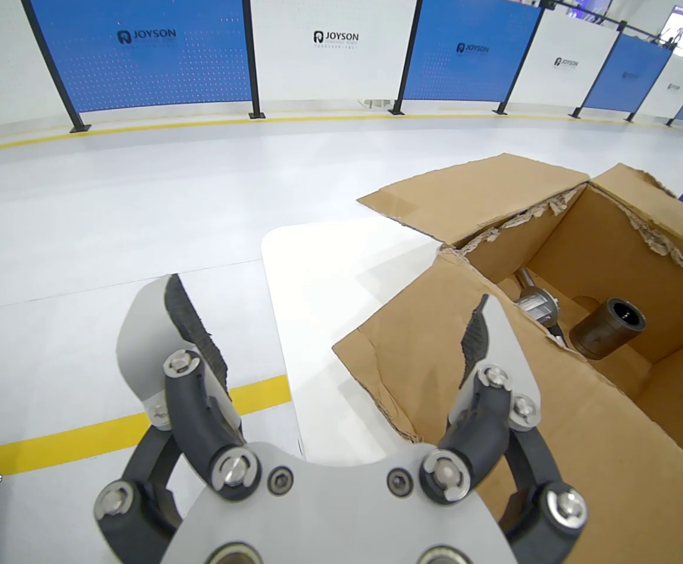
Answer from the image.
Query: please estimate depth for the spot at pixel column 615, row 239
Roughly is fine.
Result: 0.4 meters
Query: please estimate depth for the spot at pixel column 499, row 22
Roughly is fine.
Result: 2.6 meters
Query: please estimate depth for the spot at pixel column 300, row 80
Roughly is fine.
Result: 2.4 meters
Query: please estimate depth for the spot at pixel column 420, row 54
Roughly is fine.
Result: 2.6 meters
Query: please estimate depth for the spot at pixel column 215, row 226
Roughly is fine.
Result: 1.5 meters
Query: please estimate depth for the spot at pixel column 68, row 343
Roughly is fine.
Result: 1.0 meters
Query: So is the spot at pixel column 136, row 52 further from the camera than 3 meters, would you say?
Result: Nope
